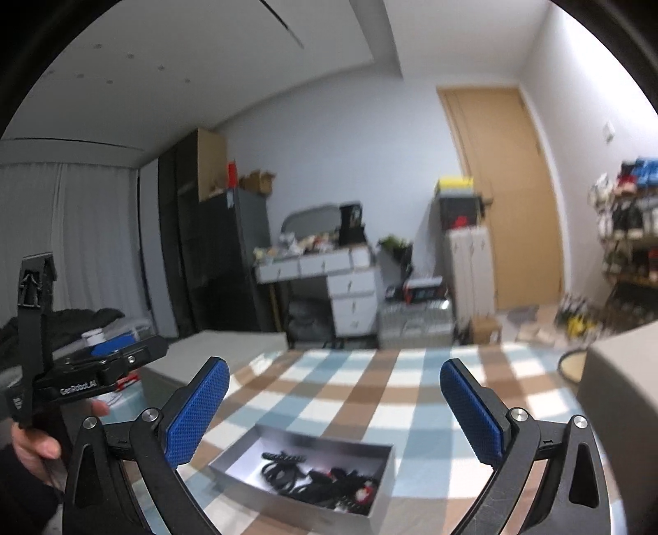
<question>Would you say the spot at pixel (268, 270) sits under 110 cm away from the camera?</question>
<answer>No.</answer>
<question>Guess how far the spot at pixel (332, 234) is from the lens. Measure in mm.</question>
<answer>2131 mm.</answer>
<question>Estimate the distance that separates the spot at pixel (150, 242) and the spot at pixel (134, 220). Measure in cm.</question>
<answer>50.0 cm.</answer>
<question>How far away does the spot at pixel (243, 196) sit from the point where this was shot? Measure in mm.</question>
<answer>2050 mm.</answer>
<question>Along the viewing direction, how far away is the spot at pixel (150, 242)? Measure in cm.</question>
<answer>249.7 cm.</answer>
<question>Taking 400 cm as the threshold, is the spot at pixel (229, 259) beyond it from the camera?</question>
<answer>No.</answer>
